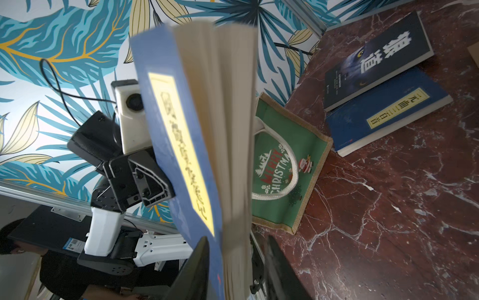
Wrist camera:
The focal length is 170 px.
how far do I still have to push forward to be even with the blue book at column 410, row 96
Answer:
approx. 26.2 cm
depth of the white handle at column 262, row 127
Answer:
approx. 34.4 cm
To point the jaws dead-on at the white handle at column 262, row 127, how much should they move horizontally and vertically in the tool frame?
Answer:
5.2 cm to the right, then 3.2 cm down
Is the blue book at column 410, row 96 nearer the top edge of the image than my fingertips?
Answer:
yes
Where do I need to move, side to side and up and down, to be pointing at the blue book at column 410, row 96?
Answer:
32.6 cm to the right, then 2.7 cm up
